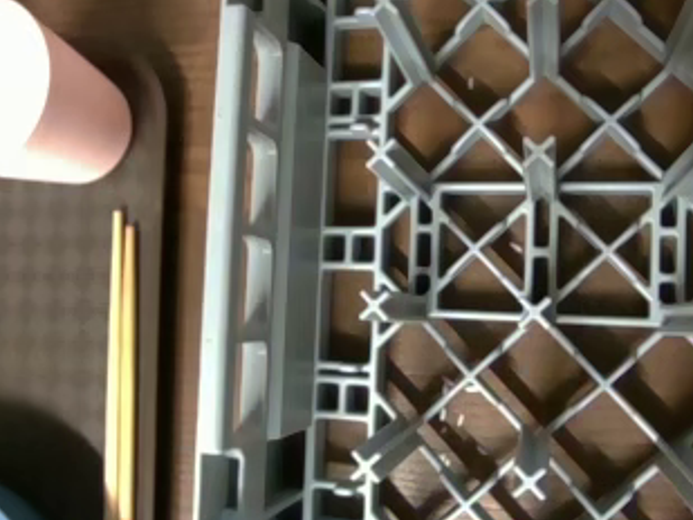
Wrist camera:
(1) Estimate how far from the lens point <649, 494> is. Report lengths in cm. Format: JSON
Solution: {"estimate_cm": 30.0}
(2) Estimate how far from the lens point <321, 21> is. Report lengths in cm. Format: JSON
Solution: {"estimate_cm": 33.4}
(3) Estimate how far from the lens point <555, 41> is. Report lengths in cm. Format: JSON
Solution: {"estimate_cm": 27.1}
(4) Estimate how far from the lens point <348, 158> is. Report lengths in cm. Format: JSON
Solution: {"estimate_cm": 34.1}
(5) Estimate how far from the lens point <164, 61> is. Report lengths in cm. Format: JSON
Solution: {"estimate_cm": 38.0}
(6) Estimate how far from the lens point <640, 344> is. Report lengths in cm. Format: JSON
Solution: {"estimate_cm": 29.7}
